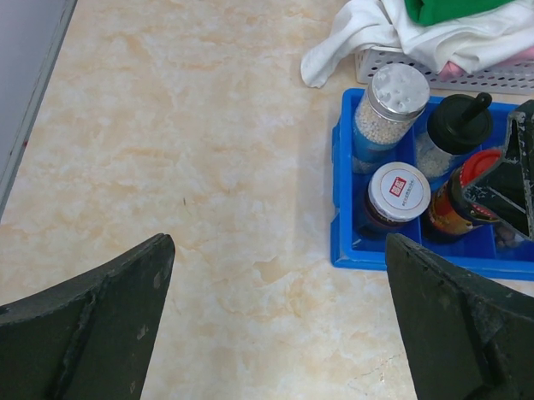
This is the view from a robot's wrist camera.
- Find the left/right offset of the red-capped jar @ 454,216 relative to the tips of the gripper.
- For the red-capped jar @ 454,216: 7 in right.
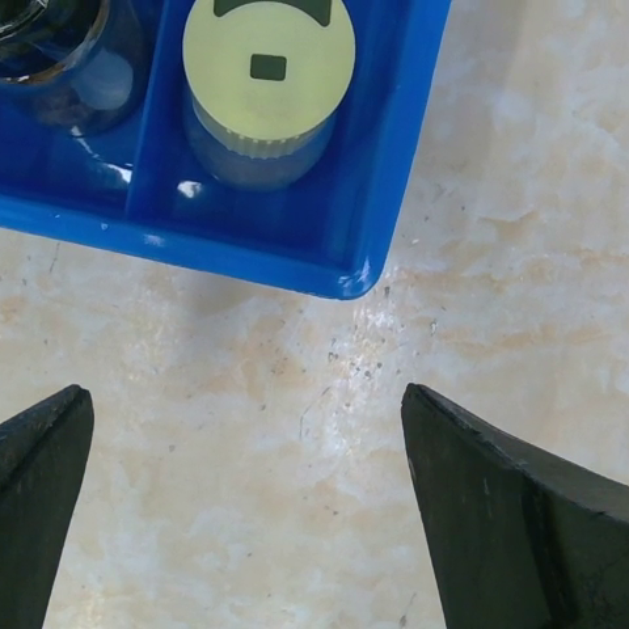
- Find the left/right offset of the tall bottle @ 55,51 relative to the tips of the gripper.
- For the tall bottle @ 55,51: 2 in left.
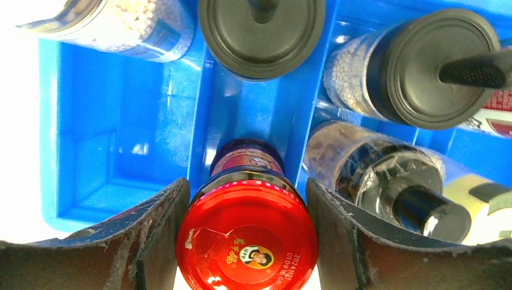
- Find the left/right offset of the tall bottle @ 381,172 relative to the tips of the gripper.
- For the tall bottle @ 381,172: 3 in right.
